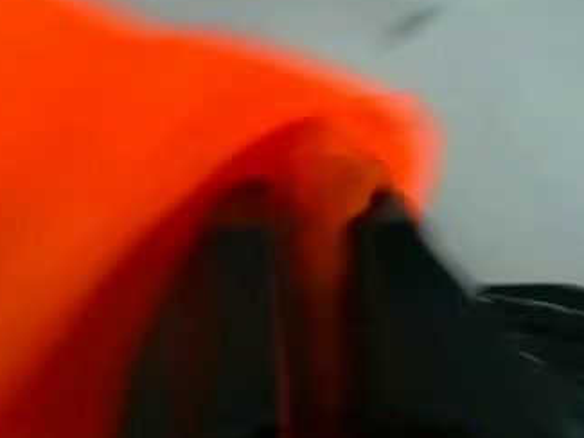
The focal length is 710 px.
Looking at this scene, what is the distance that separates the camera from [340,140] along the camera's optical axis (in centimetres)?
9.3

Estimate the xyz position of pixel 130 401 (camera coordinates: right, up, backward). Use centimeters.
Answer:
(-1.4, -1.6, -6.3)

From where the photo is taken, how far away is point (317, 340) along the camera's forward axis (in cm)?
7.1

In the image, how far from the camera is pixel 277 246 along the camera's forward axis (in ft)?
0.25

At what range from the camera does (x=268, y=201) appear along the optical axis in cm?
8.3

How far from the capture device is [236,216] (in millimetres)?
78

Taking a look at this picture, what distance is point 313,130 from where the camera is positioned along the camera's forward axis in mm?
93

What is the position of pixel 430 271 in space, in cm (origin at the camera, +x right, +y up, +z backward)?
(1.3, -0.5, -7.2)

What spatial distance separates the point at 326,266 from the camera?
77 millimetres

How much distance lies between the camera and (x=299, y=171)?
0.09 m

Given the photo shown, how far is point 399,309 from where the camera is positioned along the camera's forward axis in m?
0.07
